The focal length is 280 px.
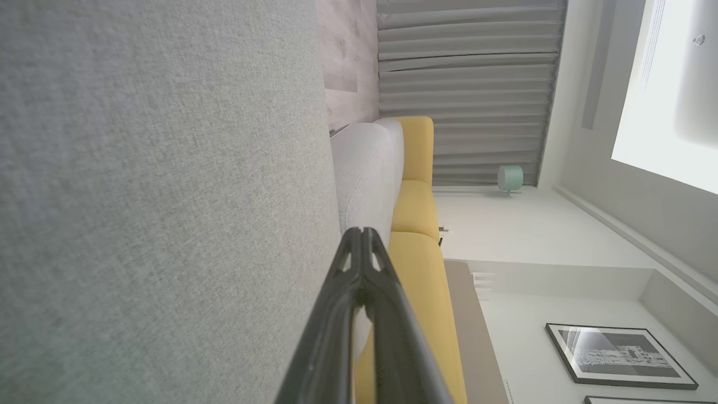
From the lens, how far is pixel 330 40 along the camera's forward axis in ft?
4.809

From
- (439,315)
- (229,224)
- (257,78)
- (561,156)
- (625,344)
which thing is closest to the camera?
(229,224)

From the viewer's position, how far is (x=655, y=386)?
127.4cm

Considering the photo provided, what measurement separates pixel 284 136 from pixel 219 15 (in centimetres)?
8.7

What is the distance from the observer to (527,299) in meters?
1.952

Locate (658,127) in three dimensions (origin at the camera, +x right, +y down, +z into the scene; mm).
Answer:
(2442, -702, 2089)

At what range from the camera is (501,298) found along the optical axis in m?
1.973

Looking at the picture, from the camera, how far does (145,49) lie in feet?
0.341

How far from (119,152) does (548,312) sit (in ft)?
7.594

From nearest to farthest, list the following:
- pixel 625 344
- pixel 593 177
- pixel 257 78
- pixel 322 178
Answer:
pixel 257 78 < pixel 322 178 < pixel 625 344 < pixel 593 177

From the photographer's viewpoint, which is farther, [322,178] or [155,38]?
[322,178]

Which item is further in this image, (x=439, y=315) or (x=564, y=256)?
(x=564, y=256)

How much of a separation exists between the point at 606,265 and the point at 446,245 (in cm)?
107.9

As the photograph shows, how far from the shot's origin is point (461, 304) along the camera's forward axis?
5.150ft

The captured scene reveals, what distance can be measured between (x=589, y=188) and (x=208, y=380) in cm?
371.9

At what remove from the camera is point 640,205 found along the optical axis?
2.166 m

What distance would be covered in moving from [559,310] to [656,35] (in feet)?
7.872

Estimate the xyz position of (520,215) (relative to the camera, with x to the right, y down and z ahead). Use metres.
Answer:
(1.606, 0.018, 2.686)

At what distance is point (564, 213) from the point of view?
269.7cm

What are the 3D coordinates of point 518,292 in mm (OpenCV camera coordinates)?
(1179, 578, 2000)

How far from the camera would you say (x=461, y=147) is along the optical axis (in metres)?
3.494

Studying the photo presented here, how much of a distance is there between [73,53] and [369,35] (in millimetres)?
3042

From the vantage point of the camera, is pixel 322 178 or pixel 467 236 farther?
pixel 467 236
